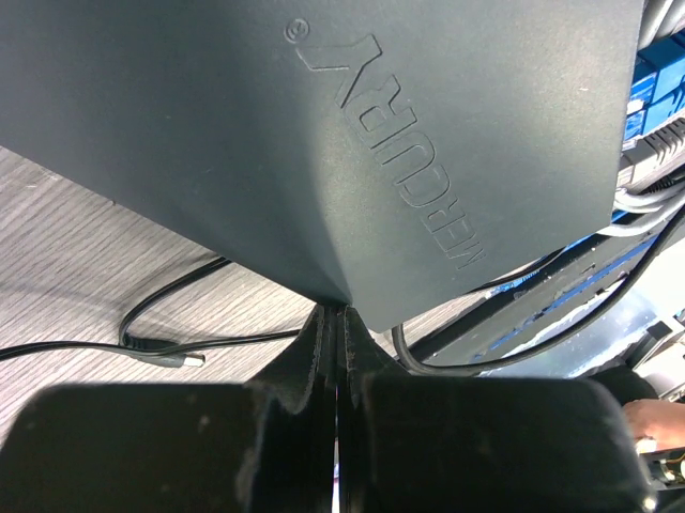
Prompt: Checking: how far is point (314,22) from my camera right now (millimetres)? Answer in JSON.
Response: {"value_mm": 62}

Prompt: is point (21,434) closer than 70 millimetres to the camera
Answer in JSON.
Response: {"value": true}

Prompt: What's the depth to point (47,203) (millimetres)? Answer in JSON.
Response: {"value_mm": 98}

